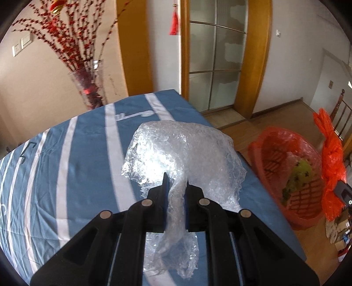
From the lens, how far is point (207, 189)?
12.1 centimetres

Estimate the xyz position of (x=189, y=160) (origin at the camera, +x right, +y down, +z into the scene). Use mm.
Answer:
(12, 14, 110)

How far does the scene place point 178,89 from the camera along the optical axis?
35.27 inches

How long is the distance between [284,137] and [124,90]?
0.826 m

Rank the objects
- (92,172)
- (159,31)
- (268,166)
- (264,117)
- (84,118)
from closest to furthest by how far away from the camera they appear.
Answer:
(92,172), (84,118), (268,166), (159,31), (264,117)

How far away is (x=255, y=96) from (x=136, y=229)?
1685 millimetres

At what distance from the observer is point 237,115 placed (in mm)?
1635

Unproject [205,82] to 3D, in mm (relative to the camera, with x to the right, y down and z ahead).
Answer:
(318, -644, 1293)

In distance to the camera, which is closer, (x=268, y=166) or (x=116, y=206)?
(x=116, y=206)

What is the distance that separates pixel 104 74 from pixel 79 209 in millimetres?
712

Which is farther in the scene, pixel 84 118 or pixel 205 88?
pixel 205 88

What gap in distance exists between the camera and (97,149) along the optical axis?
0.826 ft

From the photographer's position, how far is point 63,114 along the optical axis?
2.043ft

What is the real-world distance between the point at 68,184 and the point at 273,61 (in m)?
1.919

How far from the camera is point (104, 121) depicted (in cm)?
32.0

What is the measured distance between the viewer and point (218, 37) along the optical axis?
96.2 centimetres

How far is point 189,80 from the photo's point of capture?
1.207 m
